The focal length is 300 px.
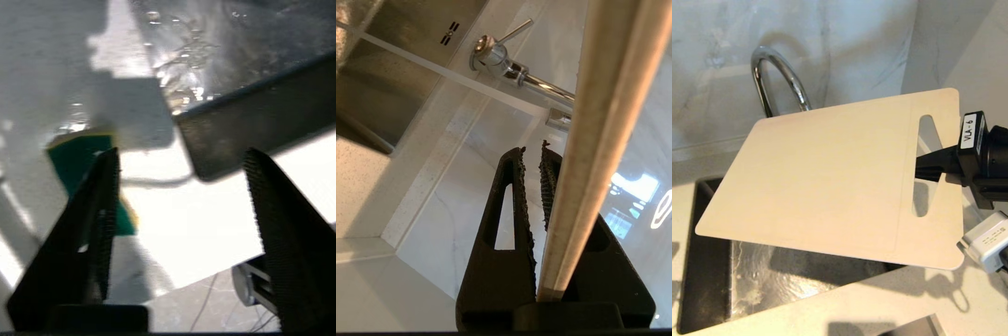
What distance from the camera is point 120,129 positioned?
259 millimetres

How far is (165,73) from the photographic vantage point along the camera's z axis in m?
0.444

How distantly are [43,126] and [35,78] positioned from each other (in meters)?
0.039

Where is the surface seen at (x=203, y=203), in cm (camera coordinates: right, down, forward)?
(3.4, 3.5, 29.1)

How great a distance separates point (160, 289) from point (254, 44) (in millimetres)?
368

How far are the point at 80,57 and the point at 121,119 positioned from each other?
58mm

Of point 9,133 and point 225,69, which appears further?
point 225,69

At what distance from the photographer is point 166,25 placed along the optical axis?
0.431 metres

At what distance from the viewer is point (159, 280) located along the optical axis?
0.310 m

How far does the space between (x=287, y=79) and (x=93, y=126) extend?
324 mm

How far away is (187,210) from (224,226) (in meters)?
0.043

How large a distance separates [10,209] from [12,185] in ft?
0.070

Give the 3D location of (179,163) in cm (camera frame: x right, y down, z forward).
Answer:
(1.0, -0.4, 27.6)

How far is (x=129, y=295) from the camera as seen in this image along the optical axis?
0.310 meters

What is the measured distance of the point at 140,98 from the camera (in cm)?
25.3

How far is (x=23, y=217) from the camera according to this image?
0.262 meters

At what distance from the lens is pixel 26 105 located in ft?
0.790

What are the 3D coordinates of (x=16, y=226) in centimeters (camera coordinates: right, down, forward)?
(-12.7, 4.9, 24.7)

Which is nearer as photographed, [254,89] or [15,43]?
[15,43]

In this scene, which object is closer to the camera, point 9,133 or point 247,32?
point 9,133

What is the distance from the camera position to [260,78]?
1.526ft
